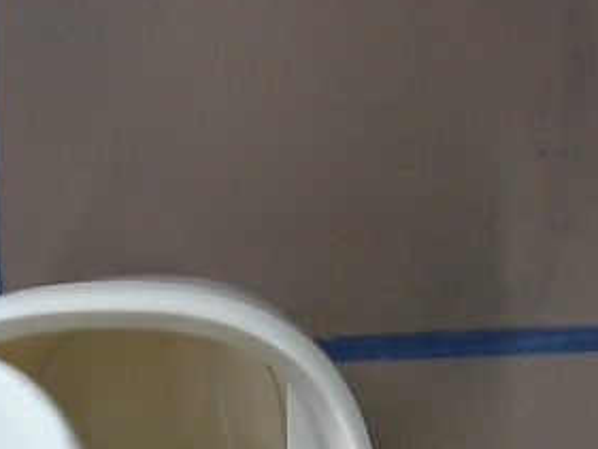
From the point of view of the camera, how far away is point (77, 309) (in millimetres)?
260

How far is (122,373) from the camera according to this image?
31.7cm

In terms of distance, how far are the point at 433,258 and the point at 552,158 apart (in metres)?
0.059

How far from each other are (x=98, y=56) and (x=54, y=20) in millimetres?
22

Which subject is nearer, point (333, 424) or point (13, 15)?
point (333, 424)

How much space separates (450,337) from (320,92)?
0.108 metres

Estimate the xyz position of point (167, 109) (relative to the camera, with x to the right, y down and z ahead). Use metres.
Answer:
(-0.052, -0.045, 0.383)

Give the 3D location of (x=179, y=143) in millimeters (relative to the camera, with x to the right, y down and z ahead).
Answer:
(-47, -32, 384)

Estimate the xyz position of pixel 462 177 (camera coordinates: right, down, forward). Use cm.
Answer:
(6.3, -1.8, 38.9)

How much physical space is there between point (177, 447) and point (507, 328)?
14.4cm

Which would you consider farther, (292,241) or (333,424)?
(292,241)

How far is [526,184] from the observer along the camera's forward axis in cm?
39.0

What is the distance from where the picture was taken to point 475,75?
0.388 meters

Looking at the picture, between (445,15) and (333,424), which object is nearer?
(333,424)

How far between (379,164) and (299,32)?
60 millimetres

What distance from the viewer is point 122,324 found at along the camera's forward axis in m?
0.267

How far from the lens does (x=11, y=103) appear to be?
38.0 cm

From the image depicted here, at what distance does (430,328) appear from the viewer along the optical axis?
0.390 m

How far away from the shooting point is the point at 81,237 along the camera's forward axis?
1.254 feet

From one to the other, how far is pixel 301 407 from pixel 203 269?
12.4cm

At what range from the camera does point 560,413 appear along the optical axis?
392 millimetres
